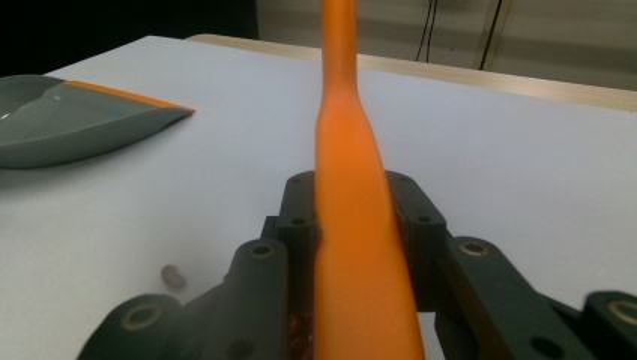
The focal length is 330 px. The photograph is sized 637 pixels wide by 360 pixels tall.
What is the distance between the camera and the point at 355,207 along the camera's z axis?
0.274ft

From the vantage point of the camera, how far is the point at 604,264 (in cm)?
16.1

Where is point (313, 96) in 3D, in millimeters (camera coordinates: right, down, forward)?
(-5, -80, 316)

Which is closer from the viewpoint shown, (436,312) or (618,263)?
(436,312)

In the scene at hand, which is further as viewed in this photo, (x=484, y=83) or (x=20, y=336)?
(x=484, y=83)

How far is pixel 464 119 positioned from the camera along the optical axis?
27.2 centimetres

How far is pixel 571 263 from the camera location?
0.532ft

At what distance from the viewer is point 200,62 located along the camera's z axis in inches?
15.77

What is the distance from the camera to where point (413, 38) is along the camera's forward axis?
1.290m

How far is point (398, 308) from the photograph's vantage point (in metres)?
0.067

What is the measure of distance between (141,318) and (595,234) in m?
0.217

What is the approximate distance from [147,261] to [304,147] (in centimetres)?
13.0

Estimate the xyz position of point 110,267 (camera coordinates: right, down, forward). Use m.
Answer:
(-0.108, 0.046, 0.169)

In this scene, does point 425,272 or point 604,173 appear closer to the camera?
point 425,272

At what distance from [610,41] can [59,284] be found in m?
1.495

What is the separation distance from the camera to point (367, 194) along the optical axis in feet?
0.280

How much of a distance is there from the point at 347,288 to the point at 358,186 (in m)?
0.027

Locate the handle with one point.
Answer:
[353, 225]
